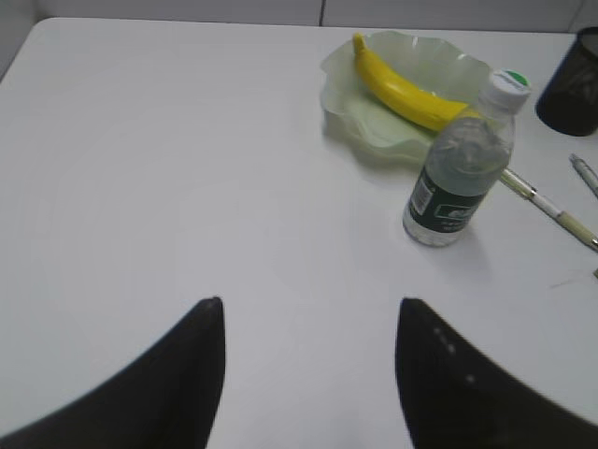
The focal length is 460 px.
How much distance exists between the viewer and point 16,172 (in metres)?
0.452

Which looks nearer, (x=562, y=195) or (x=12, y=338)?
(x=12, y=338)

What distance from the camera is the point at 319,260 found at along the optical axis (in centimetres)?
41.3

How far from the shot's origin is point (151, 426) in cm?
6.9

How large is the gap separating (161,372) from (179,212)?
0.365m

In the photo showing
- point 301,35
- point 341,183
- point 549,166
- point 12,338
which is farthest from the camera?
point 301,35

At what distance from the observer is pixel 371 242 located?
0.431 metres

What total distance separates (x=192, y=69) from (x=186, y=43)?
0.204ft

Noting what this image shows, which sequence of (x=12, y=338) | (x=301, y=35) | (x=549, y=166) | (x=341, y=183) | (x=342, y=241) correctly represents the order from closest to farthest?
(x=12, y=338) < (x=342, y=241) < (x=341, y=183) < (x=549, y=166) < (x=301, y=35)

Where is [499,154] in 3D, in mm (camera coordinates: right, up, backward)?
(152, 40, -351)

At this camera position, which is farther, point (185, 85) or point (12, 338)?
point (185, 85)

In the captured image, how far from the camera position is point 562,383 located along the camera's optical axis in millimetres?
360

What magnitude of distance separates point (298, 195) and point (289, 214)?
0.027 metres

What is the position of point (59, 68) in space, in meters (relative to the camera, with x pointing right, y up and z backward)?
(-0.291, 0.168, -0.564)

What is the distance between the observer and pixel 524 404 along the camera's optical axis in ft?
0.236

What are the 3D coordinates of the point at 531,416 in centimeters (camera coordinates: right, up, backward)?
(3.4, -3.1, -6.9)

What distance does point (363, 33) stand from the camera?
67.8cm

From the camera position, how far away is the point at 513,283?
41.4cm

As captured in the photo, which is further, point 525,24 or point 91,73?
point 525,24

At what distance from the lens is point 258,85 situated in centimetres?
57.4

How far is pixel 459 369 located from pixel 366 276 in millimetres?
326

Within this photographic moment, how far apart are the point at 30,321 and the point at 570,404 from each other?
41.6 centimetres

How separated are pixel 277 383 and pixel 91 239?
207 millimetres
